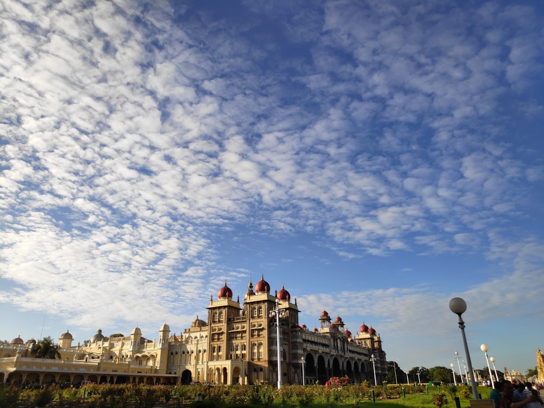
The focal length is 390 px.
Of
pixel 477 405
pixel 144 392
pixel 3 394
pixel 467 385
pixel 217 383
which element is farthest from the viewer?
pixel 217 383

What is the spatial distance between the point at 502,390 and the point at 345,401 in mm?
17540

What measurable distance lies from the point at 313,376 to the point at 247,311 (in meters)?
19.3

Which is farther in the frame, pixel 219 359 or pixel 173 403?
pixel 219 359

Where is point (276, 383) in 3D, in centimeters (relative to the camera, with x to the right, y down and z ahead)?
(77, 3009, 6475)

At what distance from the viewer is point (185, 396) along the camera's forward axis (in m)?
32.3

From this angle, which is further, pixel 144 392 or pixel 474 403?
pixel 144 392

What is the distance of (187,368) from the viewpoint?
78250 millimetres

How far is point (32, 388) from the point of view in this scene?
31375 millimetres

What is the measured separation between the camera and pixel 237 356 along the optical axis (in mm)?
75812

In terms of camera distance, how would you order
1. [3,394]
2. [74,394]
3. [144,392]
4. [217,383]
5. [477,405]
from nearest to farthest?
[477,405] < [3,394] < [144,392] < [74,394] < [217,383]

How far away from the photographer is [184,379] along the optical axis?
79.8 metres

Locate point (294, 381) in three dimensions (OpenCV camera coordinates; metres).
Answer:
(4.07, 32.75, 71.56)

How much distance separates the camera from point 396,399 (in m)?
33.3

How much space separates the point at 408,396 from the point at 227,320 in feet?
158

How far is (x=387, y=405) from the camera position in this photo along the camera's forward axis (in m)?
26.4

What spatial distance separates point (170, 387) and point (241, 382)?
37.1 metres

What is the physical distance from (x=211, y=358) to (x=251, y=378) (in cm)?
1081

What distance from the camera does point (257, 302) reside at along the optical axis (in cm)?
7738

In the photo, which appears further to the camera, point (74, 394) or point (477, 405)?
point (74, 394)

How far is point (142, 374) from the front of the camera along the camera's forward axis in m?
71.2

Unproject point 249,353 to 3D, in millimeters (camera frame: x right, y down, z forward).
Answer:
(-4325, 28608, 74125)

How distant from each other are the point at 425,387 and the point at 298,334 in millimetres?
34422
